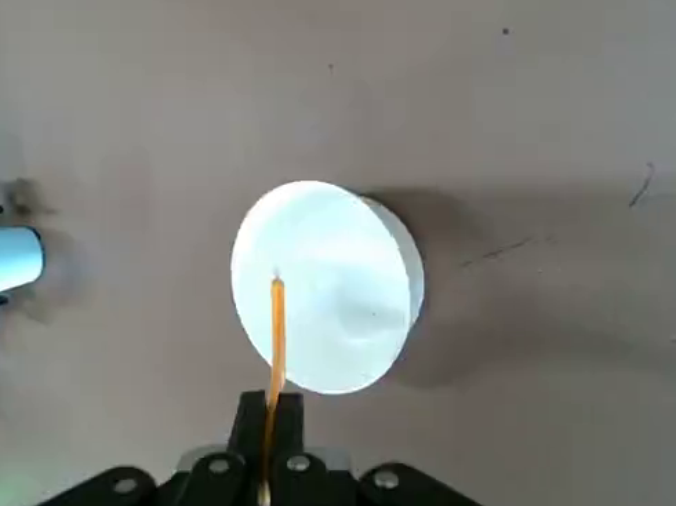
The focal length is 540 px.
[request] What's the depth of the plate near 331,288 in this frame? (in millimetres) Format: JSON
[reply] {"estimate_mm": 335}
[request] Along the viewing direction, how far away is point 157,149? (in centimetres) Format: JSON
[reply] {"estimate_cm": 41.1}
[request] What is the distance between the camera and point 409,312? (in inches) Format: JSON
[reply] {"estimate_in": 10.5}
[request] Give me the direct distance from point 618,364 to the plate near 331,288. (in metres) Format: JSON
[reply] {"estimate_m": 0.158}
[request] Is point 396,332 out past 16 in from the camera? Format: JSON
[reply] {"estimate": false}
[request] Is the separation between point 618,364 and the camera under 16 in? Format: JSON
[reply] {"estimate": true}
